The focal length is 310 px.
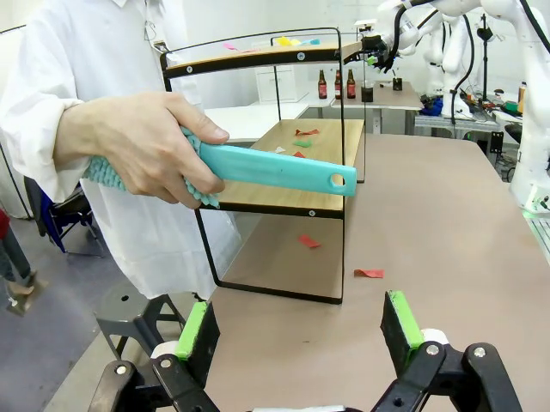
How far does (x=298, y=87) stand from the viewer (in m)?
2.073

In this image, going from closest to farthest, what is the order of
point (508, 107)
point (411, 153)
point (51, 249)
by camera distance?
point (411, 153) < point (508, 107) < point (51, 249)

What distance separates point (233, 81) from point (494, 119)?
6.440ft

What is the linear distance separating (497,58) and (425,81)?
3.299ft

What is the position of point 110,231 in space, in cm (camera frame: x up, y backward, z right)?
(-3.7, -52.3, -31.4)

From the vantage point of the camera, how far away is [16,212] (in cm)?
272.0

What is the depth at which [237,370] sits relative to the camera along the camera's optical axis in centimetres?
36.2

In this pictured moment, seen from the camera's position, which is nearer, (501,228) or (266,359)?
(266,359)

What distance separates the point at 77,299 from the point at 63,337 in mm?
315

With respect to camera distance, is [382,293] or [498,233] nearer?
[382,293]

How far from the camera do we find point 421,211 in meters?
0.621

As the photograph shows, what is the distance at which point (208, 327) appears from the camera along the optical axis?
126 millimetres

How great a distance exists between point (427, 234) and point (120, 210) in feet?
1.873

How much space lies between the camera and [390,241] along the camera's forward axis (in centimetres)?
55.0

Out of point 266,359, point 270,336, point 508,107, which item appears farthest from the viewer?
point 508,107

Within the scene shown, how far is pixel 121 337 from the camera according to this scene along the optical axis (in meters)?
1.276

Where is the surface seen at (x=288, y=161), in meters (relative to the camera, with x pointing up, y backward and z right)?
(0.041, -0.252, 0.007)

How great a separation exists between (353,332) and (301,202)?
0.189 m

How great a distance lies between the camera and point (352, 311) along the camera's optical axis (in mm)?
424

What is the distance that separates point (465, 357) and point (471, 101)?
257.7 centimetres

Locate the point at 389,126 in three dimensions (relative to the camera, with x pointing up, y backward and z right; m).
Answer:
(1.020, -3.496, 1.325)

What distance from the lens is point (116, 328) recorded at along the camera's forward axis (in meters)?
1.001

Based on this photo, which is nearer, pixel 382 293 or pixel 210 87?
pixel 382 293
